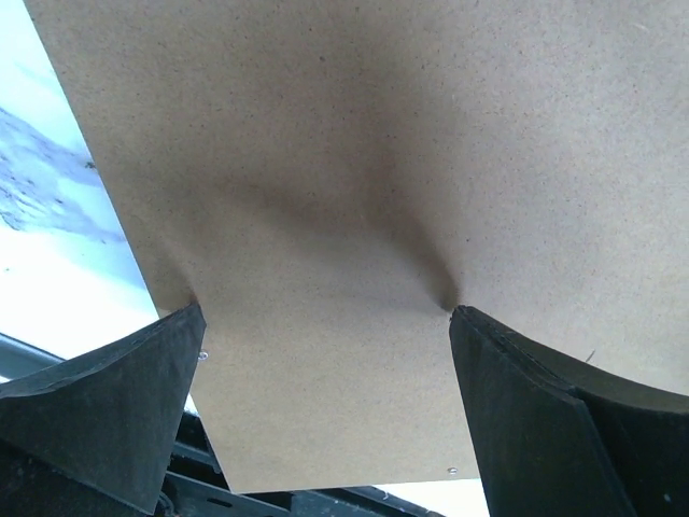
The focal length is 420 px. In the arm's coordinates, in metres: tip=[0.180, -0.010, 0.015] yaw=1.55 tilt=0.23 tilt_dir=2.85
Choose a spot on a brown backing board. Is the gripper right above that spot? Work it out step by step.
Brown backing board: at (331, 171)
Going straight down, the gripper lands at: (329, 310)
Error right in the image ~ 0.002 m
Error up in the image ~ 0.054 m
Image right, in the arm's axes = (cos(yaw), sin(yaw)) = (cos(1.55), sin(1.55)) = (0.021, 1.000)
Image up, in the arm's axes = (-sin(yaw), cos(yaw)) = (-1.000, 0.021)
Move = error right * image right + error up * image up = 0.002 * (0.021, 1.000) + 0.054 * (-1.000, 0.021) = (-0.054, 0.003) m
Target = tip + move = (0.180, -0.010) + (-0.054, 0.003) = (0.126, -0.007) m
Length of the move = sqrt((-0.054)**2 + 0.003**2) = 0.054 m
Lined up (within 0.02 m)? 0.054 >= 0.02, so no
